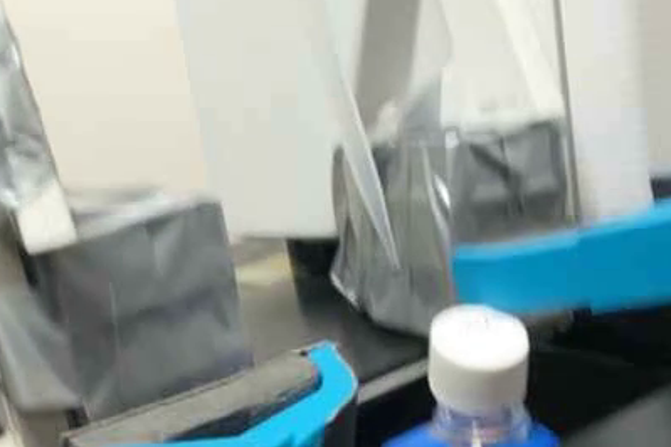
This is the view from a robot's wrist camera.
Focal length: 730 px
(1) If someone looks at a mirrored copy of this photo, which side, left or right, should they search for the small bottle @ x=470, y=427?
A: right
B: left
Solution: B
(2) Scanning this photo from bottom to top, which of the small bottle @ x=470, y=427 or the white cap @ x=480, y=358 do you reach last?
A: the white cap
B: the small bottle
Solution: A
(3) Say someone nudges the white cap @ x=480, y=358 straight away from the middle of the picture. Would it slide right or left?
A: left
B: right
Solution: B
